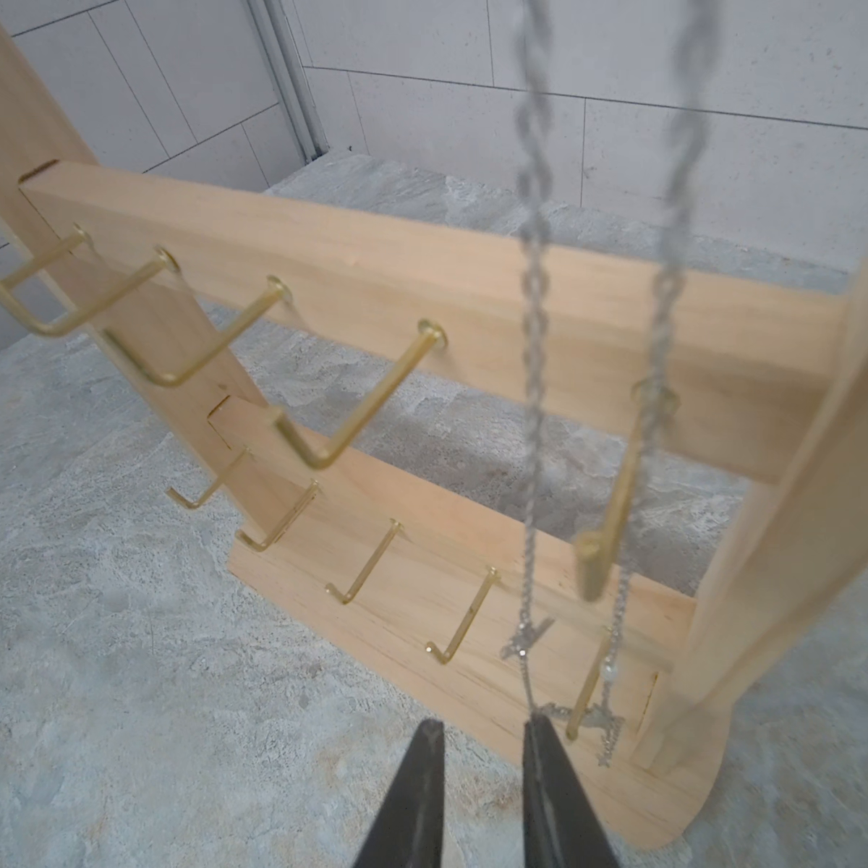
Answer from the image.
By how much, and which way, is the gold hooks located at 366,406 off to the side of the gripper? 0.8 inches to the left
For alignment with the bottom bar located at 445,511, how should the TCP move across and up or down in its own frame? 0.5 inches to the left; 0.0 inches up
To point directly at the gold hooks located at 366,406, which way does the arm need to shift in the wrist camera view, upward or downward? up
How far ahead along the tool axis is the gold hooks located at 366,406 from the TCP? 0.7 inches
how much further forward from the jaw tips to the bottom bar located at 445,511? 3.0 inches
